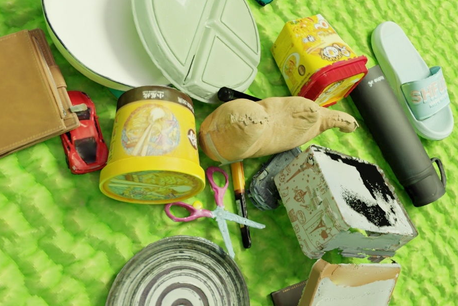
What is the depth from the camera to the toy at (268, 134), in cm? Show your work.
Opposite edges: (202, 149), (354, 117)
True size across the view ≈ 21.2 cm
Size in pixels = √((354 - 202)² + (149 - 117)²) = 155 px
Focal length ≈ 460 px
Distance = focal length · true size / size in pixels = 460 · 21.2 / 155 = 62.9 cm
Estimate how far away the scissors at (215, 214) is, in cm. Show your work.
Opposite edges: (209, 166), (262, 228)
True size across the view ≈ 10.8 cm
Size in pixels = √((262 - 209)² + (228 - 166)²) = 82 px
Distance = focal length · true size / size in pixels = 460 · 10.8 / 82 = 60.6 cm
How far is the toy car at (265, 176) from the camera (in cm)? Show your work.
Opposite edges: (288, 150), (263, 210)
True size across the view ≈ 9.5 cm
Size in pixels = √((288 - 263)² + (210 - 150)²) = 65 px
Distance = focal length · true size / size in pixels = 460 · 9.5 / 65 = 67.2 cm
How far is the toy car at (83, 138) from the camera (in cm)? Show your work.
Opposite edges: (69, 90), (90, 172)
True size across the view ≈ 10.2 cm
Size in pixels = √((90 - 69)² + (172 - 90)²) = 85 px
Distance = focal length · true size / size in pixels = 460 · 10.2 / 85 = 55.2 cm
